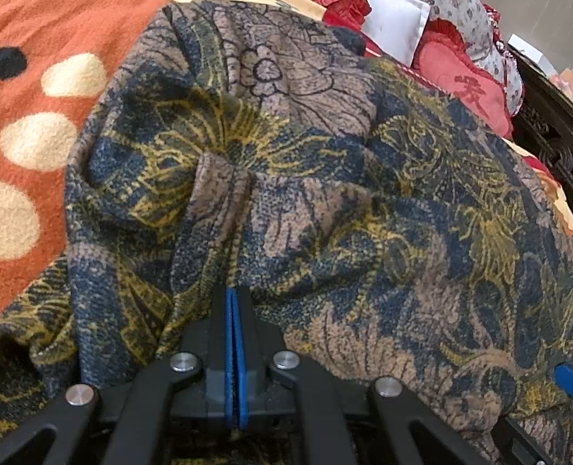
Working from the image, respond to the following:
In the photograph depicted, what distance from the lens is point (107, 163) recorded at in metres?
0.102

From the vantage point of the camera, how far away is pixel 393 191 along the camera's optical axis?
0.512ft

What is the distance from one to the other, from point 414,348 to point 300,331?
5.4 cm

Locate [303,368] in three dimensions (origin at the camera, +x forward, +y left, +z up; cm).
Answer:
(7.7, -0.5, -3.3)

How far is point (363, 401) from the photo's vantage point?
72 mm

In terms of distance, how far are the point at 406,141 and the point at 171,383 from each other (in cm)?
17.2

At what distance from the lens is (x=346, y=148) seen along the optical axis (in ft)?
0.461

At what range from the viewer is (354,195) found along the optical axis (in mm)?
136

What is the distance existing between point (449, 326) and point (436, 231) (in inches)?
1.87

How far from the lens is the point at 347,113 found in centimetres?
16.2

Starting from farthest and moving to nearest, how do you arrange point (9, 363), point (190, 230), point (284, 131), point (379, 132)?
point (379, 132)
point (284, 131)
point (190, 230)
point (9, 363)

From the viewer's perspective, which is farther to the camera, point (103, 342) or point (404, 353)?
point (404, 353)

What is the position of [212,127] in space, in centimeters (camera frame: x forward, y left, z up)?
(12.9, 3.0, 4.4)

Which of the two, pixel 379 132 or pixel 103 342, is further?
pixel 379 132

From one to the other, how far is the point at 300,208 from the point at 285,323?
4.4cm

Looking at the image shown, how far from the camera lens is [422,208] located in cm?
15.9

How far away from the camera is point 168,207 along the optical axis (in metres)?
0.108

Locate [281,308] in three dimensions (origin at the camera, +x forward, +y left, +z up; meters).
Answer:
(0.122, 0.001, -0.029)

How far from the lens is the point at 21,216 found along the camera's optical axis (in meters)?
0.084

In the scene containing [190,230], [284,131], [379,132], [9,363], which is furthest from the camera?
[379,132]

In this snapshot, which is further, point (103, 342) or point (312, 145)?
point (312, 145)

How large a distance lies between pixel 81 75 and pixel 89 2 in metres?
0.077

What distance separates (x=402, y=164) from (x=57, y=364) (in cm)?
17.6
